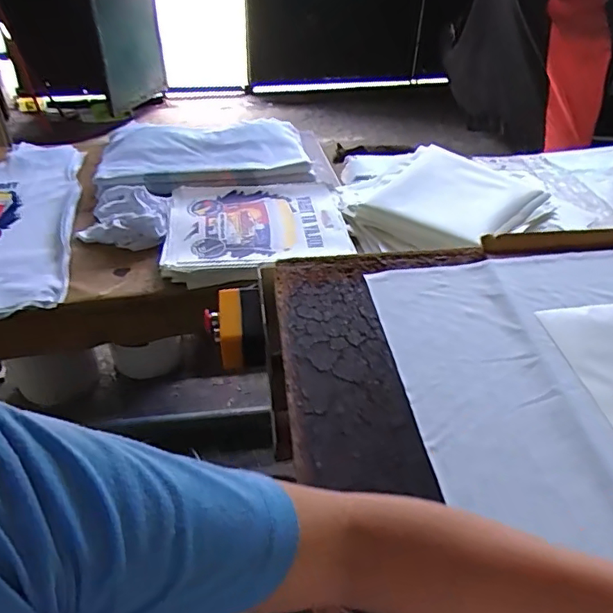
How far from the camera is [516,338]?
2.444 feet

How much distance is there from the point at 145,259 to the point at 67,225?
0.245 m

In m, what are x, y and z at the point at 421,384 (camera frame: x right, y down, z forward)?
(0.142, 0.097, 0.687)

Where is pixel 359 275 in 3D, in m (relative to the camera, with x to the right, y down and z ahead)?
(0.080, -0.047, 0.841)

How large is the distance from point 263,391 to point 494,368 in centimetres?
130.2

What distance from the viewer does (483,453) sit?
2.018 ft

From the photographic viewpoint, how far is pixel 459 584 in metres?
0.305

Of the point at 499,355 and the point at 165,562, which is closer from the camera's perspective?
the point at 165,562

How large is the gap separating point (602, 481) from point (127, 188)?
1.159 m

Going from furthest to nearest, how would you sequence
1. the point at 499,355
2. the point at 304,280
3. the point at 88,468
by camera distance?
the point at 304,280 → the point at 499,355 → the point at 88,468

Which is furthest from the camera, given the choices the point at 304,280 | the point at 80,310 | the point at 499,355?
the point at 80,310

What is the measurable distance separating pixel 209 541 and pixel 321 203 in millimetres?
1132

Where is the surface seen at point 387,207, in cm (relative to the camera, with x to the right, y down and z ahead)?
(18.7, -22.9, 128.5)

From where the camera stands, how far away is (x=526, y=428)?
25.15 inches

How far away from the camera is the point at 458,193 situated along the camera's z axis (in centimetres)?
126.1

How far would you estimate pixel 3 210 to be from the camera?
4.525 feet

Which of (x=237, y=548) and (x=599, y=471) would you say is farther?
(x=599, y=471)

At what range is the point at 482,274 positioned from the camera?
2.769 ft

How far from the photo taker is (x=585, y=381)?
0.700 meters

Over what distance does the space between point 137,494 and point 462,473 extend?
45.3 cm

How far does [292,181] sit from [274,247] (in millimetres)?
298

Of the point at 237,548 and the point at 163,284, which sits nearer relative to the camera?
the point at 237,548

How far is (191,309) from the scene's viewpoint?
1138mm
